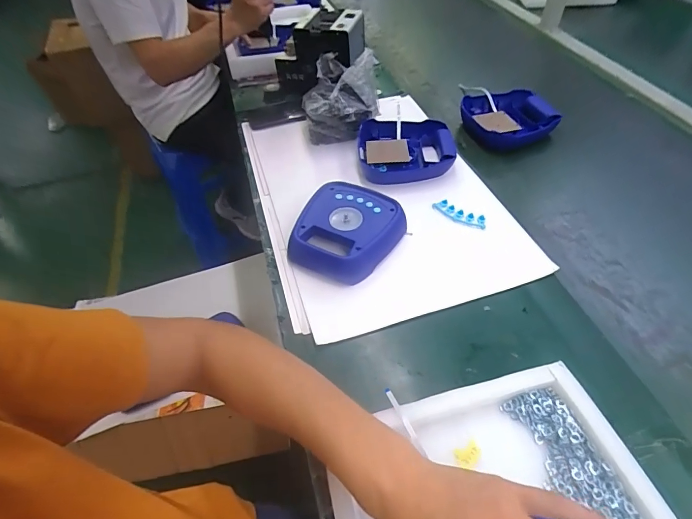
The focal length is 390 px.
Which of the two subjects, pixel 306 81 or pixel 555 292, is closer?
pixel 555 292

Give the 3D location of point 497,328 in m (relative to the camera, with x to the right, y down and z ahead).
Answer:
(0.206, 0.095, 0.519)

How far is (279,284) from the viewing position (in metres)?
0.579

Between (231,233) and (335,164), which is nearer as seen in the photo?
(335,164)

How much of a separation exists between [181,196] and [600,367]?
133.5 cm

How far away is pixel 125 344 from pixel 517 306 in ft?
1.566

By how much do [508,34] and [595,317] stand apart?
1.146 metres

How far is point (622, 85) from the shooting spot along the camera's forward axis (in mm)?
939

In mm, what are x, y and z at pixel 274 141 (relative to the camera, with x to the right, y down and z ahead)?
(-151, -250, 838)

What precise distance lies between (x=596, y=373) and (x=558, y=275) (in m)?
0.145

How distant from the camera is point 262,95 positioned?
92.1 cm

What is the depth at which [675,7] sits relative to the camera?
1.155m

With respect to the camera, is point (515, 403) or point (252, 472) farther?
point (252, 472)

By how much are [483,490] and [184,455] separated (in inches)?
30.71

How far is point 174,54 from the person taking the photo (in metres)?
0.918

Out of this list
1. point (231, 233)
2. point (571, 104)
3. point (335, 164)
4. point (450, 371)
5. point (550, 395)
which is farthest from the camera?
point (231, 233)

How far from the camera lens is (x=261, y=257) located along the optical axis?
3.735 feet

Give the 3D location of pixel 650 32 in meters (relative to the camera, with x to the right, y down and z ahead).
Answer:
(0.909, -0.674, 1.156)

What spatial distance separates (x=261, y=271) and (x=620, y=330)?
0.868 meters

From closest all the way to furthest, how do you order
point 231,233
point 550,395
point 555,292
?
point 550,395
point 555,292
point 231,233

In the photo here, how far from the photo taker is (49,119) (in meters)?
2.187

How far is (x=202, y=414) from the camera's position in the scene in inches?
34.18

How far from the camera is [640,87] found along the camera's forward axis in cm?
90.7
